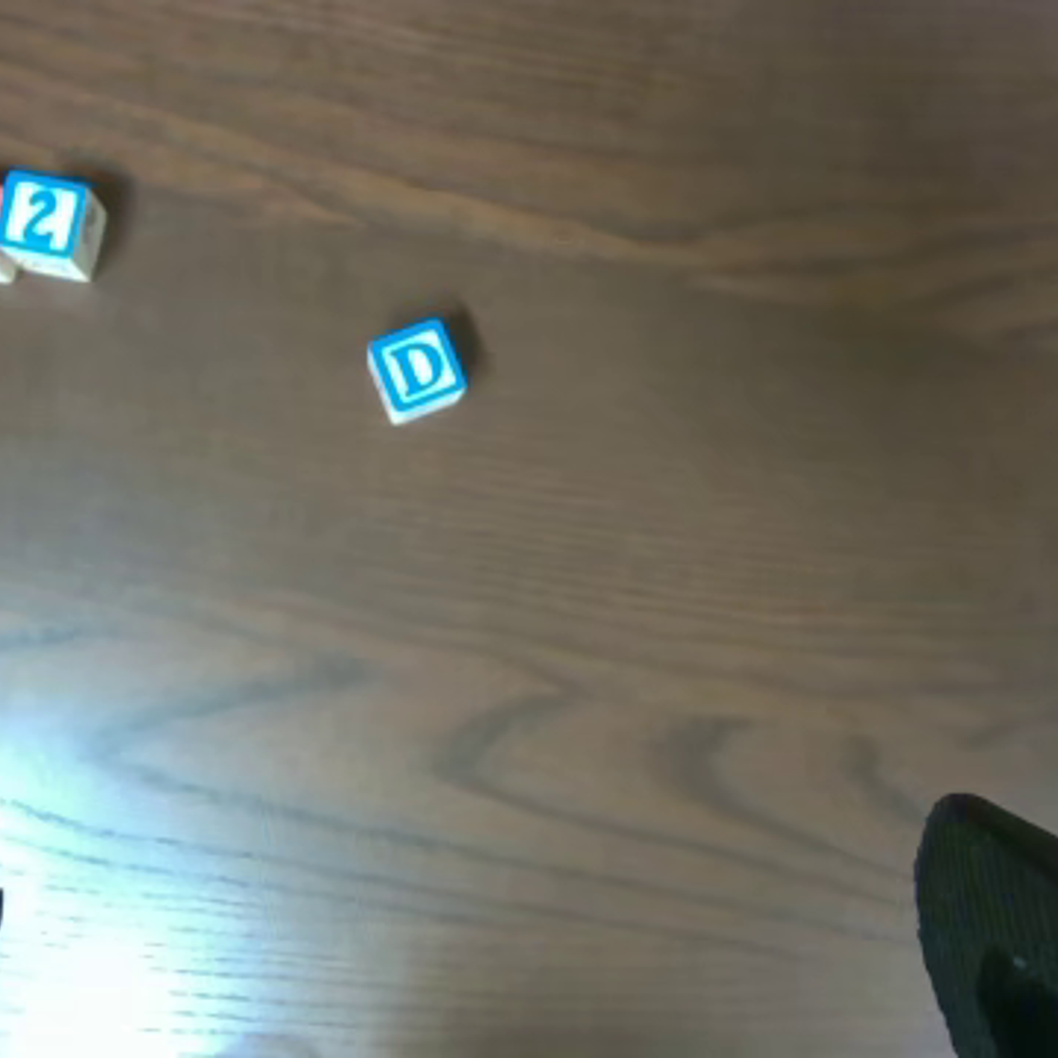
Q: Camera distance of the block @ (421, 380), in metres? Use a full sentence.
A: From where the picture was taken, the block @ (421, 380) is about 0.36 metres away.
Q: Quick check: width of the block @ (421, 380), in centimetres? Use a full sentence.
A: The real-world width of the block @ (421, 380) is close to 3 centimetres.
